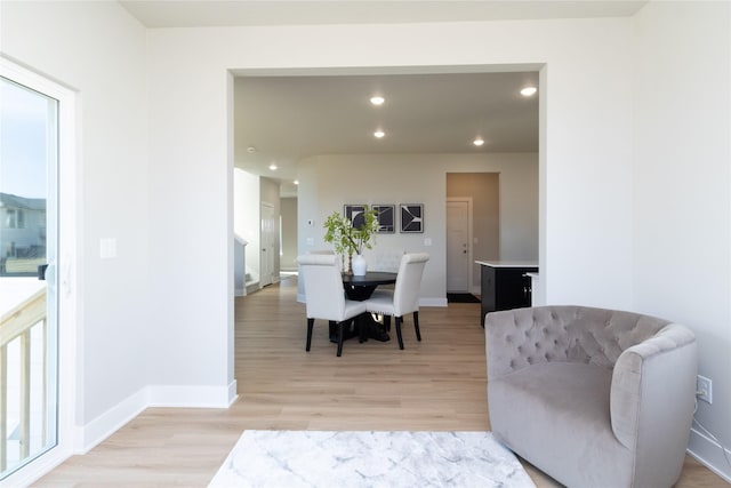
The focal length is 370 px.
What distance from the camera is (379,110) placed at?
13.5 feet

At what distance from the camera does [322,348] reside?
3822mm

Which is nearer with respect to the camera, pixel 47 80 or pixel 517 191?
pixel 47 80

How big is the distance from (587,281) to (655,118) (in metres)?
1.05

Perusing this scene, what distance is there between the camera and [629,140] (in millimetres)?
2379

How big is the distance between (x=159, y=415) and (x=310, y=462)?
117 cm

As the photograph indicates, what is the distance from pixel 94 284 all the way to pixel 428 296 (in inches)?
195

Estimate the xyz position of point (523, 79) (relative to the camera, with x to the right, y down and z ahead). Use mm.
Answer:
(1410, -1466, 3287)

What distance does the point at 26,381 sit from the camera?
1.79 metres

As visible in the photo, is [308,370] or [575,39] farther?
[308,370]

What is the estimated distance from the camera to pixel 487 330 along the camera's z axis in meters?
2.12

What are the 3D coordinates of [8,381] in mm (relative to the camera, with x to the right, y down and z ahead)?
(-1619, 622, 1673)

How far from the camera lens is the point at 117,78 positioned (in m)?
2.25

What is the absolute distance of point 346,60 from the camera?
247 cm

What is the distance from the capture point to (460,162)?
6.24 metres

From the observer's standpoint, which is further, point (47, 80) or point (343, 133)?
point (343, 133)

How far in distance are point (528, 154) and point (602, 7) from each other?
4.17 metres

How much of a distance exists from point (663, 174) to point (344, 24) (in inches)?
85.3

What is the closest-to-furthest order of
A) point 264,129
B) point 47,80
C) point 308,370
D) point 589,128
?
1. point 47,80
2. point 589,128
3. point 308,370
4. point 264,129

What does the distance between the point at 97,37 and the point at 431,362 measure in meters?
3.34

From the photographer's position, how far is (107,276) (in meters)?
2.17

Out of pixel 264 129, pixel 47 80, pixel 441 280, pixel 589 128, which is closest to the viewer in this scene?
pixel 47 80

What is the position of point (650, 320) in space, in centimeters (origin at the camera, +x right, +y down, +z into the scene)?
(144, 39, 187)
